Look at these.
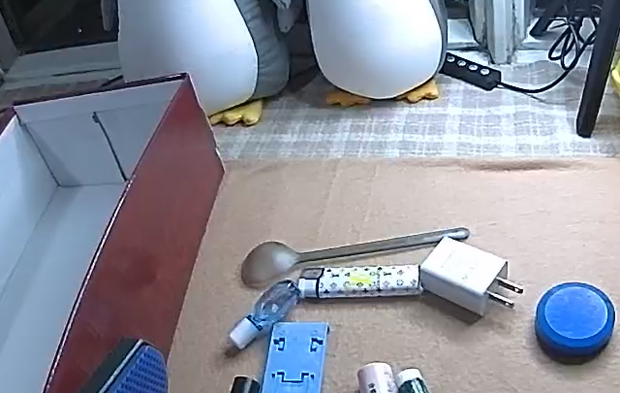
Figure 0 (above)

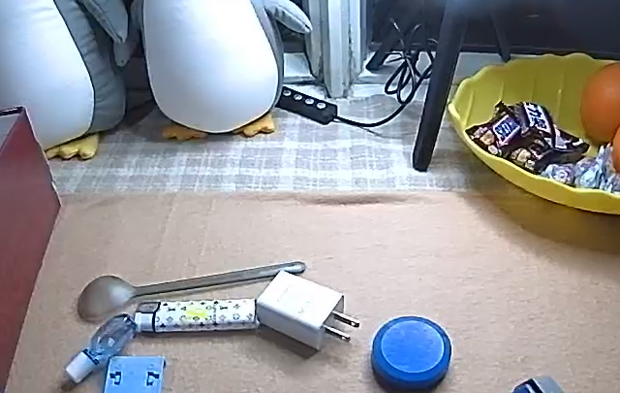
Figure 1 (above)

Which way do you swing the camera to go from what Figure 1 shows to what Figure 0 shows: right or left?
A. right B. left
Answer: B
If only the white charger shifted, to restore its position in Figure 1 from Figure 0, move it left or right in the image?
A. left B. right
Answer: A
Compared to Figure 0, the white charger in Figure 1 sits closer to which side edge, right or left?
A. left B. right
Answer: A
